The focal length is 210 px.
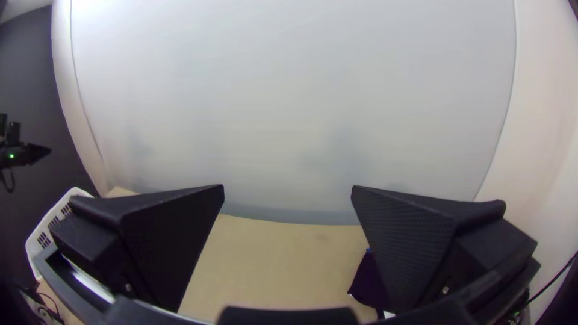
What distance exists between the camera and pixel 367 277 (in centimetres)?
29.3

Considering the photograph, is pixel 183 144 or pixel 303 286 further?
pixel 183 144

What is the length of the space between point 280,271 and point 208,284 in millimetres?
175

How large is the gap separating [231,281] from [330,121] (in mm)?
459

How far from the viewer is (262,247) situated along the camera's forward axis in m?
0.463

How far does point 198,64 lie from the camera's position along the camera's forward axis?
1.652 feet

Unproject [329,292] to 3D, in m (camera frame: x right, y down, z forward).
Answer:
(0.085, 0.326, 0.341)

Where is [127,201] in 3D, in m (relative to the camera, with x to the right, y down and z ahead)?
(-0.054, 0.021, 0.050)

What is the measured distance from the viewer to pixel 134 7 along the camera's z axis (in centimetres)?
43.9

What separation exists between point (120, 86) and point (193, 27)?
43.4cm

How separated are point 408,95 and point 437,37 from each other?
0.176 metres

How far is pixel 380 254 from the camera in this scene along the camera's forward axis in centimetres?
7.3

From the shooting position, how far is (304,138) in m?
0.549

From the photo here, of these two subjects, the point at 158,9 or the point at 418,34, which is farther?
the point at 158,9

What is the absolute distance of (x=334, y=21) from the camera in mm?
402

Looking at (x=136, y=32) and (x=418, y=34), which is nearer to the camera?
(x=418, y=34)

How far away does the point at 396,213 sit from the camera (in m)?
0.066

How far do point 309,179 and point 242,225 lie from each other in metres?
0.239

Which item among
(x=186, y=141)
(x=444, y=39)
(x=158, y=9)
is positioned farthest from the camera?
(x=186, y=141)

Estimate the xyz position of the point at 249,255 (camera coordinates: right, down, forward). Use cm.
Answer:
(-9.8, 28.8, 44.2)

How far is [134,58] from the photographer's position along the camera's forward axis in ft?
1.726

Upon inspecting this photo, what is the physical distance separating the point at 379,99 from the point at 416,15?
9.30 inches

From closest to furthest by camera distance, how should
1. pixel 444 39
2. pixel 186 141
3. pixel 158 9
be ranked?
1. pixel 444 39
2. pixel 158 9
3. pixel 186 141
